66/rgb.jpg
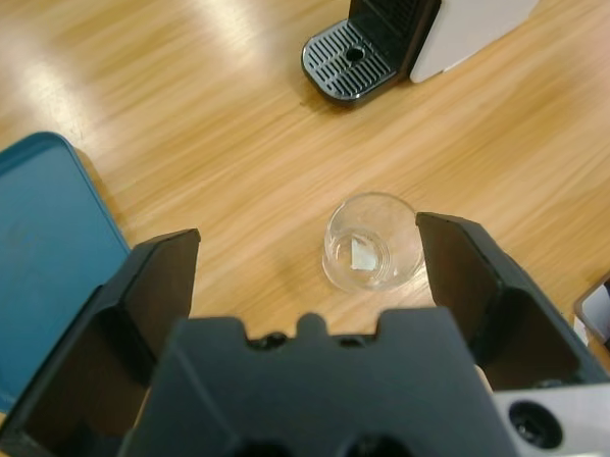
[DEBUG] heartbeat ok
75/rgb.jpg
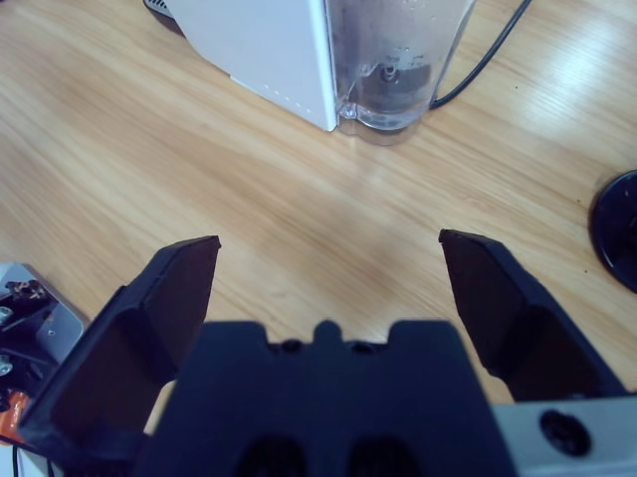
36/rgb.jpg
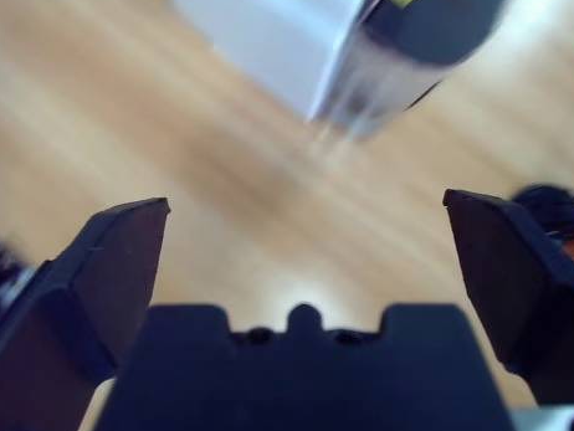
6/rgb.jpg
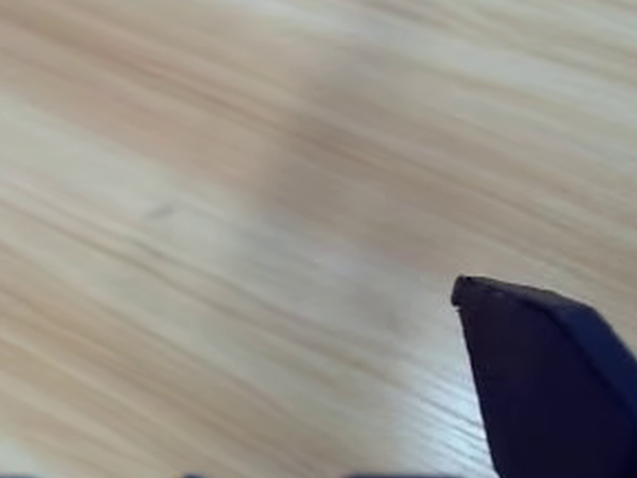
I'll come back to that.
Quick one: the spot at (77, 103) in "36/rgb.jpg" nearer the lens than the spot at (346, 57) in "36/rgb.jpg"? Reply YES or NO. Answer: NO
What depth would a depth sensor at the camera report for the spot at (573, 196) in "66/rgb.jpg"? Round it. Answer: Looking through the camera, the spot at (573, 196) in "66/rgb.jpg" is about 31 cm away.
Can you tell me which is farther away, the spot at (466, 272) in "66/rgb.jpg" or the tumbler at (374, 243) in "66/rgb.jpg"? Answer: As for the spot at (466, 272) in "66/rgb.jpg" and the tumbler at (374, 243) in "66/rgb.jpg", the farther away is the tumbler at (374, 243) in "66/rgb.jpg".
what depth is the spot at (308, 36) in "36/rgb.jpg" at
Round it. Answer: The spot at (308, 36) in "36/rgb.jpg" appears at a camera distance of 25 cm.
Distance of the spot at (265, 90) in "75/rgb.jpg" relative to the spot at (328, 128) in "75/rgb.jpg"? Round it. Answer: The Euclidean distance from the spot at (328, 128) in "75/rgb.jpg" to the spot at (265, 90) in "75/rgb.jpg" measures 7 cm.
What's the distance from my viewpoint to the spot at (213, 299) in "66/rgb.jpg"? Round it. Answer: Relative to the camera, the spot at (213, 299) in "66/rgb.jpg" sits at a depth of 28 cm.
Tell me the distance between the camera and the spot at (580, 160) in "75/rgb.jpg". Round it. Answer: The spot at (580, 160) in "75/rgb.jpg" sits 25 cm from the camera.
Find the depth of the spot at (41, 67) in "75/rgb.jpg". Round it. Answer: The distance from the camera to the spot at (41, 67) in "75/rgb.jpg" is 33 cm.
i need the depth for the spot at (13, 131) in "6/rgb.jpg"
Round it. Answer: The spot at (13, 131) in "6/rgb.jpg" appears at a camera distance of 32 cm.
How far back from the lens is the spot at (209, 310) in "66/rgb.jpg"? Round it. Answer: Measured from the camera, the spot at (209, 310) in "66/rgb.jpg" is 28 cm away.
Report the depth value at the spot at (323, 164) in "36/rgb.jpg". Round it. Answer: The picture puts the spot at (323, 164) in "36/rgb.jpg" at a depth of 38 cm.
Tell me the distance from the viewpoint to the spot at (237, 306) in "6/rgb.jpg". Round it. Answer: The spot at (237, 306) in "6/rgb.jpg" is at a depth of 30 cm.
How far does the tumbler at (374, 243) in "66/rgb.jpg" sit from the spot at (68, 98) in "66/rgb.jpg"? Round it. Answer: The direct distance between the spot at (68, 98) in "66/rgb.jpg" and the tumbler at (374, 243) in "66/rgb.jpg" works out to 36 cm.
